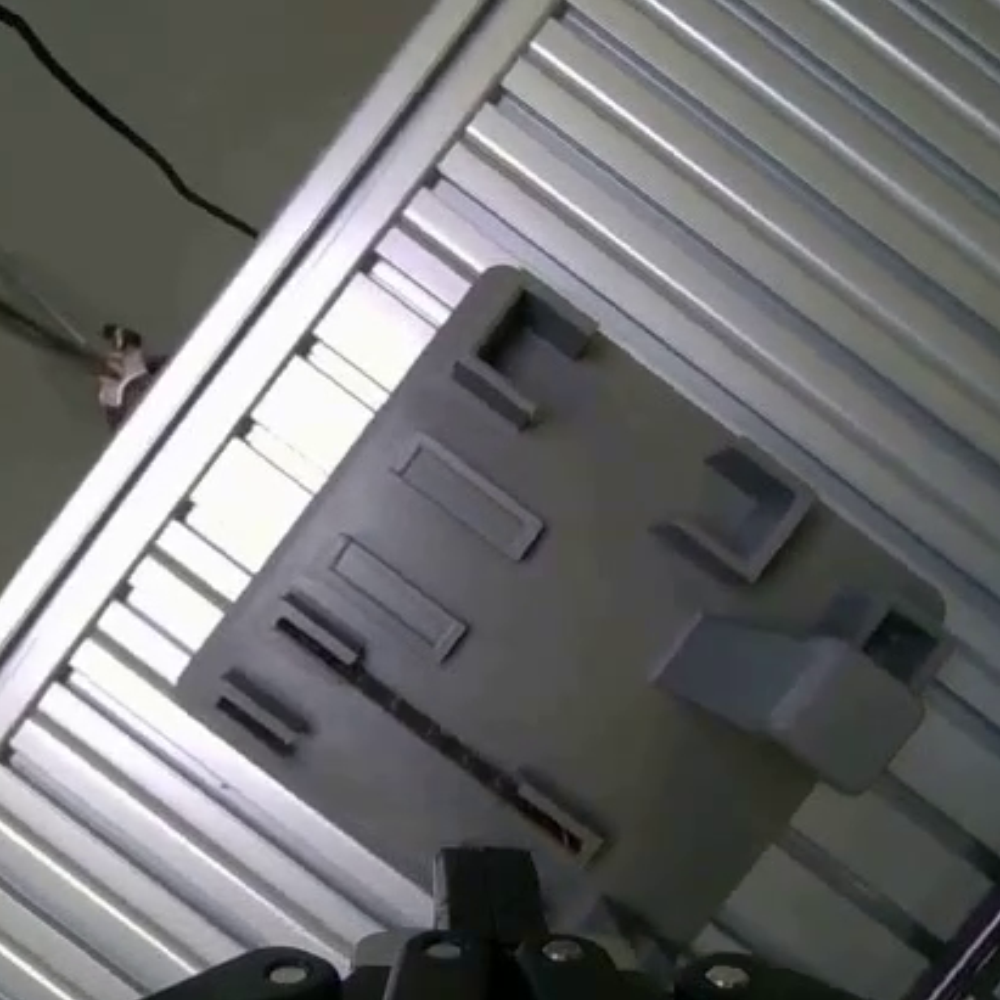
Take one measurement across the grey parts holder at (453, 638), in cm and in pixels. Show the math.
Actual span ≈ 21.6 cm
Edges: (334, 475), (788, 817)
Span in pixels = √((788 - 334)² + (817 - 475)²) = 568 px
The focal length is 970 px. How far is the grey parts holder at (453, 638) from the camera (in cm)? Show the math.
Depth = focal length × actual span / span in pixels = 970 × 21.6 / 568 = 36.9 cm
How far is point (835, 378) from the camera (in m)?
0.362
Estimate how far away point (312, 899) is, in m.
0.373
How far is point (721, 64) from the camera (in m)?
0.361
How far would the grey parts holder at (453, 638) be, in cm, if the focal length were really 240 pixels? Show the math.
Depth = focal length × actual span / span in pixels = 240 × 21.6 / 568 = 9.1 cm
